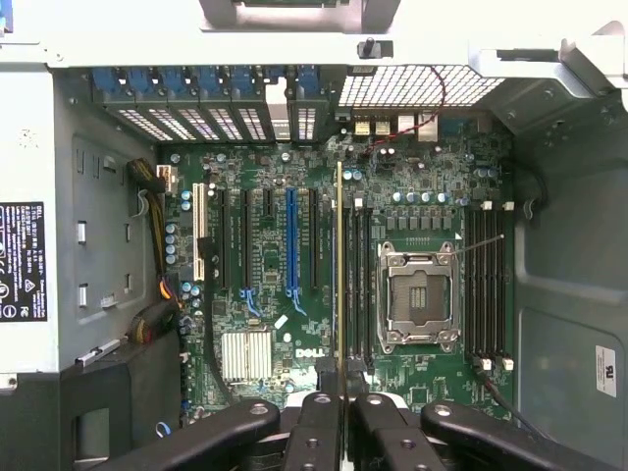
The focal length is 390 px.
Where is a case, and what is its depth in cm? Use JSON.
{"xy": [559, 275], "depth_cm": 30.5}
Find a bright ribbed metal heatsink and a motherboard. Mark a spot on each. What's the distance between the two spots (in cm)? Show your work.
Bright ribbed metal heatsink: at (245, 354), depth ≈ 34.8 cm
Motherboard: at (275, 294), depth ≈ 35.6 cm
Gap across the image ≈ 5.9 cm
Depth gap = 35.6 − 34.8 = 0.8 cm
Distance = √(gap across the image² + depth gap²) = √(5.9² + 0.8²) = 6.0 cm
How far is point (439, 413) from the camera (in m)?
0.10
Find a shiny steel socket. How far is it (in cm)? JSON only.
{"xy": [420, 296], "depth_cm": 35.7}
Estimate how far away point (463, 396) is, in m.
0.36
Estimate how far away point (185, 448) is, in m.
0.08
